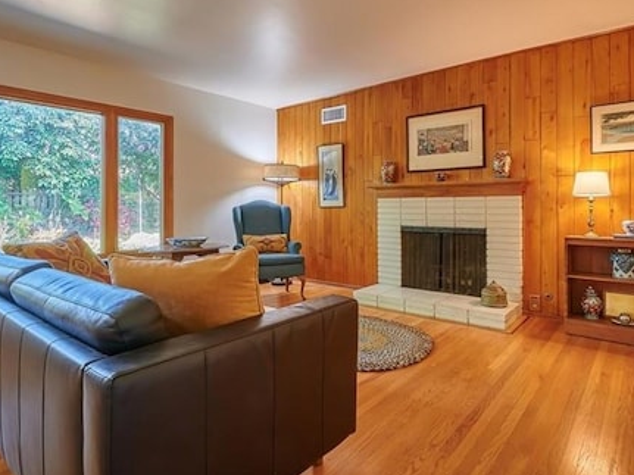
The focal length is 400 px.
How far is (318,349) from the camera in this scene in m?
1.47

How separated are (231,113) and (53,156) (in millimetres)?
2061

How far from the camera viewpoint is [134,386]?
0.94 metres

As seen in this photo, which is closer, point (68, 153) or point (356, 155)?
point (68, 153)

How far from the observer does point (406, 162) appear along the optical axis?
4.30 metres

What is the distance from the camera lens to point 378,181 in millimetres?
4560

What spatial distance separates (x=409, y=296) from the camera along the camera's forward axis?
390 centimetres

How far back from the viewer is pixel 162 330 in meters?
1.17

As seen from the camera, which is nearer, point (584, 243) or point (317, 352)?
point (317, 352)

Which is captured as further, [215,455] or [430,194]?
[430,194]

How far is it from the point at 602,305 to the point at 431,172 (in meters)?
1.92

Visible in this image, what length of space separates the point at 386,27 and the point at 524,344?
8.62 feet

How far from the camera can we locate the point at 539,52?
3.32 meters

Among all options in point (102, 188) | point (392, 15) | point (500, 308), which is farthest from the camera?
point (102, 188)

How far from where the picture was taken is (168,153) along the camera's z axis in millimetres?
4496

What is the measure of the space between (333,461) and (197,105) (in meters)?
4.20

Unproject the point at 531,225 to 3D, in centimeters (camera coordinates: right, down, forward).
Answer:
(197, -12, 352)

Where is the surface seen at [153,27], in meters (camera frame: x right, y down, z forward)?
(-1.25, -1.63, 3.02)

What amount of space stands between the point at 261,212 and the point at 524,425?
3539mm

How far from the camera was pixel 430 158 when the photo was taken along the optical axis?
4109mm

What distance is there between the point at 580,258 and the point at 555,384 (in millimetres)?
1432

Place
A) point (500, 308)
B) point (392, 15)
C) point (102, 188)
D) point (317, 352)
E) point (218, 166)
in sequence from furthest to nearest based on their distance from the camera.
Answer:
1. point (218, 166)
2. point (102, 188)
3. point (500, 308)
4. point (392, 15)
5. point (317, 352)

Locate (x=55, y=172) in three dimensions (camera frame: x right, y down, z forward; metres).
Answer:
(-2.41, -0.61, 3.76)
